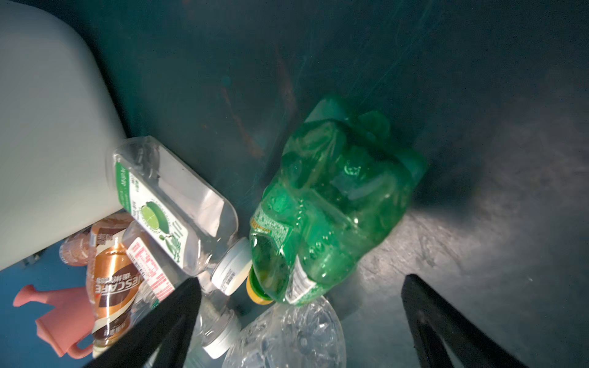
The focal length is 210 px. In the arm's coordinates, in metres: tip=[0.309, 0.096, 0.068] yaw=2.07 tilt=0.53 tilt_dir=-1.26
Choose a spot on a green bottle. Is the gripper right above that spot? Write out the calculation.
Green bottle: pixel (334, 203)
Going straight down, the gripper lands at: (304, 269)
Error right in the picture ≈ 0.015 m
Error up in the picture ≈ 0.043 m
Picture right, in the arm's axes = (cos(yaw), sin(yaw)) = (cos(2.07), sin(2.07)) = (-0.479, 0.878)
Picture up, in the arm's axes = (-sin(yaw), cos(yaw)) = (-0.878, -0.479)
Move = error right · picture right + error up · picture up = 0.015 · (-0.479, 0.878) + 0.043 · (-0.878, -0.479) = (-0.045, -0.007) m
New position = tip + move = (0.309, 0.096) + (-0.045, -0.007) = (0.264, 0.089) m
Length of the move = √((-0.045)² + (-0.007)²) = 0.046 m
Lined up (within 0.02 m)? 0.046 ≥ 0.02, so no
